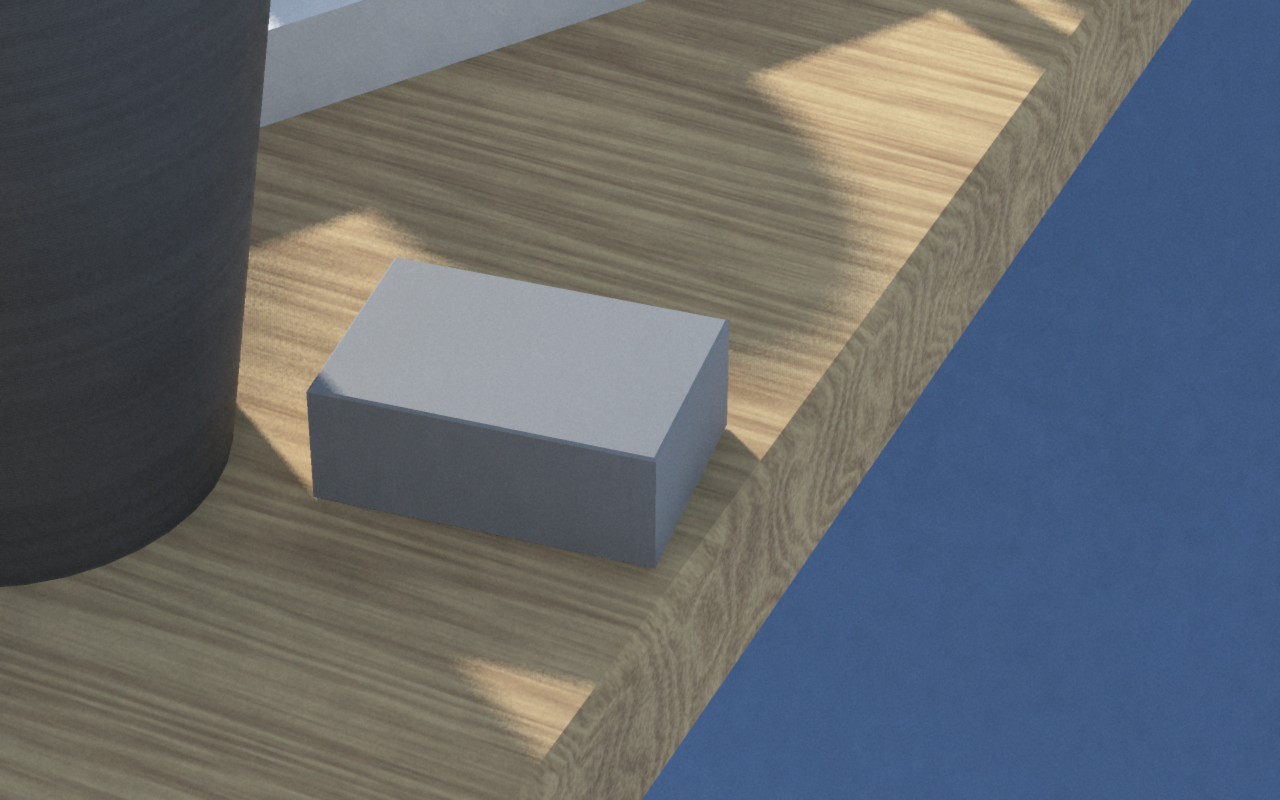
[request] How far off is the point at (908, 286) from whoever took this picture?
[reply] 53.7 cm.
[request] Estimate depth: the point at (532, 29).
[reply] 59.0 cm.
[request] Ranking the point at (518, 565) and the point at (727, 691) by distance from the camera, which comes out farther?
[reply] The point at (727, 691).
[request] Could you figure out which of the point at (848, 701) and the point at (523, 516) is farther away?
[reply] The point at (848, 701).
[request] Tell me the distance between the camera and the block near (520, 410).
[reply] 47.8 cm.
[request] What is the Euclidean distance between the point at (647, 683) and the block near (520, 410)?
[reply] 4.0 cm.
[request] Measure the straight-line distance from the point at (523, 516) to the point at (727, 691).
[reply] 89.6 cm.
